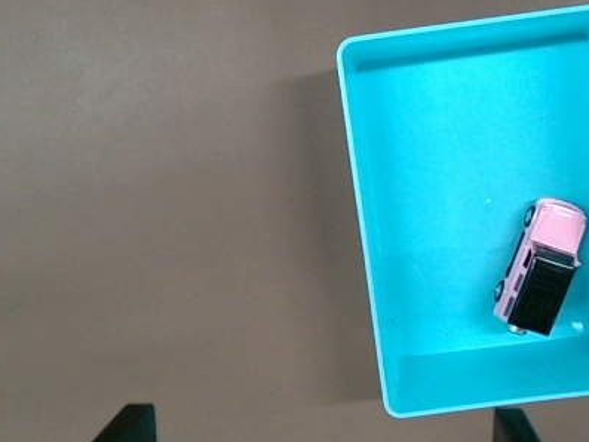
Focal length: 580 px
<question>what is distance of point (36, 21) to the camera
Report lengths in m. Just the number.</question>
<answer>0.571</answer>
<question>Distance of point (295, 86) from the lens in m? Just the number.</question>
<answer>0.541</answer>
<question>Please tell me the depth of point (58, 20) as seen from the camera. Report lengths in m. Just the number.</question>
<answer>0.567</answer>
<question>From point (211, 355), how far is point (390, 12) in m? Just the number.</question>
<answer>0.379</answer>
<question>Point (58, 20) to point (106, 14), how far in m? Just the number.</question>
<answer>0.046</answer>
